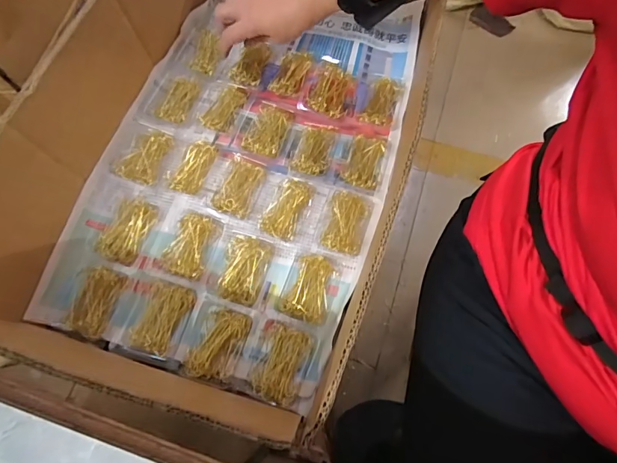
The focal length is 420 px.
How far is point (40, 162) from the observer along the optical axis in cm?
43.5

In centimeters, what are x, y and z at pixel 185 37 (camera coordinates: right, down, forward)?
(-17.5, -28.1, 58.9)

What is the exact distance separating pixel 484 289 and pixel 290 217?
22.9 cm

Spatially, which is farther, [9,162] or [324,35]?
[324,35]

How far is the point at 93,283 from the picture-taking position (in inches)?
19.21

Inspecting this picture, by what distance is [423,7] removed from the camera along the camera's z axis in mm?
569

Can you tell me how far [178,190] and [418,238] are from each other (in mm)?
716

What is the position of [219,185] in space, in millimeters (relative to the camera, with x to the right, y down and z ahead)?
(-109, -60, 526)

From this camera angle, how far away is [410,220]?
1087 millimetres

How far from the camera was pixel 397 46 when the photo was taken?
1.910ft

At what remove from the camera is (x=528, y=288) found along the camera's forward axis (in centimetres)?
35.4

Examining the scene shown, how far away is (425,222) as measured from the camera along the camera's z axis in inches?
42.92

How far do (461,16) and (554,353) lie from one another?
1318 mm

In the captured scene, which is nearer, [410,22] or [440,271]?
[440,271]

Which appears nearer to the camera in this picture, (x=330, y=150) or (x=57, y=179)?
(x=57, y=179)

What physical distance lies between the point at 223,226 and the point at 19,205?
19.8 centimetres

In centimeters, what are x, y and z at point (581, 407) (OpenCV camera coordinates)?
(22.3, 14.1, 34.2)

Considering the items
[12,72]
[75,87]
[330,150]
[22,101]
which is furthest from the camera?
[12,72]

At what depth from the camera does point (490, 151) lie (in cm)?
121.9

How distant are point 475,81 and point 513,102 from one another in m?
0.136

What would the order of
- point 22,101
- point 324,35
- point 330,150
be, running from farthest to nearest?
1. point 324,35
2. point 330,150
3. point 22,101

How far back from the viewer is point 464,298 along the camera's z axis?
0.407m

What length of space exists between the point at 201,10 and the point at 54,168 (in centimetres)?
32.2
